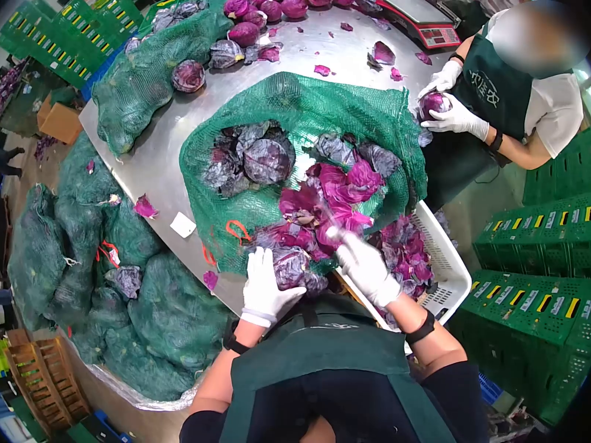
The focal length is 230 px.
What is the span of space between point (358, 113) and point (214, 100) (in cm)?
44.8

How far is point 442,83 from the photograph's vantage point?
0.46 metres

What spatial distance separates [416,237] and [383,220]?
349 mm

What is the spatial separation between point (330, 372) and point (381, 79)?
769 millimetres

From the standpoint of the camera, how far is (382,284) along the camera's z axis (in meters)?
0.36

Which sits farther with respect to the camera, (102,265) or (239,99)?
(102,265)

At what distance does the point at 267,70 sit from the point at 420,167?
1.792 ft

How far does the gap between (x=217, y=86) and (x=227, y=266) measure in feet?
1.88

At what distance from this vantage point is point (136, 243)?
74.5cm

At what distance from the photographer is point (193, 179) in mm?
434

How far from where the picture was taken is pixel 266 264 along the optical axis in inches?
17.40

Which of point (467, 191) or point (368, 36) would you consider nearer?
point (368, 36)

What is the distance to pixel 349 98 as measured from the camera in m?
0.50

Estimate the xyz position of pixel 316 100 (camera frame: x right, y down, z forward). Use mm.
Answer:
(57, -305, 515)

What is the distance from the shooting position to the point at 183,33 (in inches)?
18.42

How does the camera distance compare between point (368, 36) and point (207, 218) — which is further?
point (368, 36)

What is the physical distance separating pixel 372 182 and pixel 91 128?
111.8 centimetres

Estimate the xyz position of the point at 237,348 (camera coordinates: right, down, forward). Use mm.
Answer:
(-101, 230, 355)

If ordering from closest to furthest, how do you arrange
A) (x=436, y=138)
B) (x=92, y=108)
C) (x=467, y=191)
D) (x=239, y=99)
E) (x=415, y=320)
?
(x=415, y=320)
(x=239, y=99)
(x=436, y=138)
(x=92, y=108)
(x=467, y=191)

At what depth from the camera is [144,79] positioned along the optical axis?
48.2 cm

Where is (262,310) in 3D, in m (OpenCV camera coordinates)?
(-0.059, 0.165, 0.393)

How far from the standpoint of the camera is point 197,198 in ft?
1.52

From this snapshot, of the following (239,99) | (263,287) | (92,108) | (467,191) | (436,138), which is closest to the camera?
(263,287)
